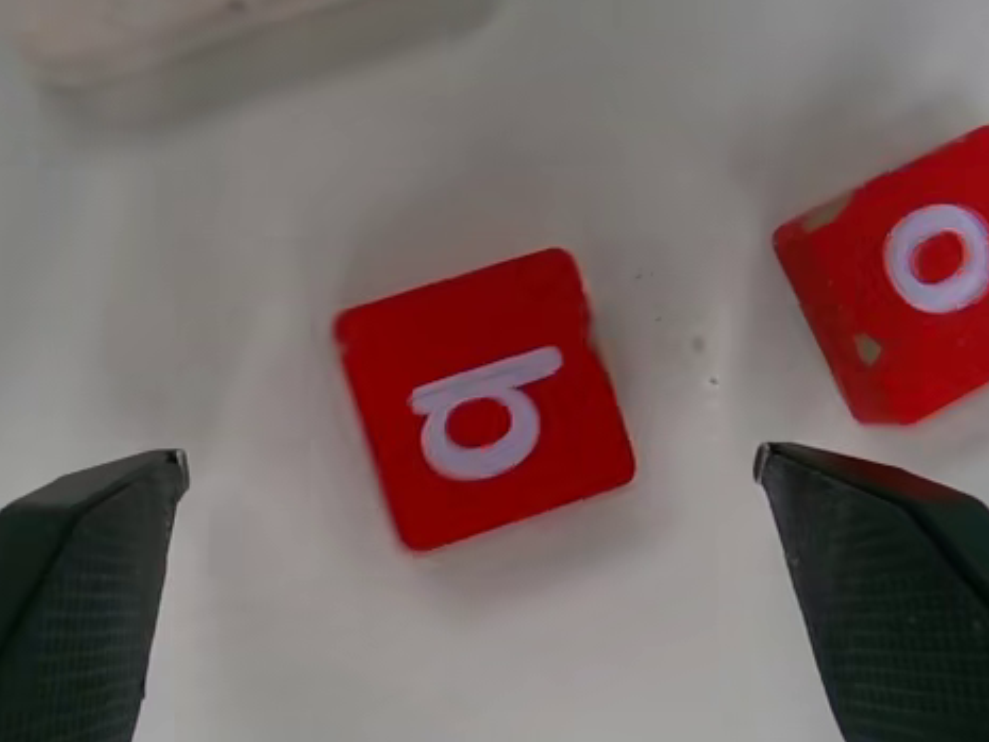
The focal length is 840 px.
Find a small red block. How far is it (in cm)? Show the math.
Pixel: (930, 283)
Edges: (880, 177), (982, 386)
Span in pixels = √((982 − 880)² + (386 − 177)²) = 233 px
Physical span ≈ 3.1 cm
Distance = focal length × physical span ÷ span in pixels = 840 × 3.1 ÷ 233 = 11.2 cm
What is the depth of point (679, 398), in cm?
12.4
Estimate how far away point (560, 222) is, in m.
0.124
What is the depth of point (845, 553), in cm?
8.4
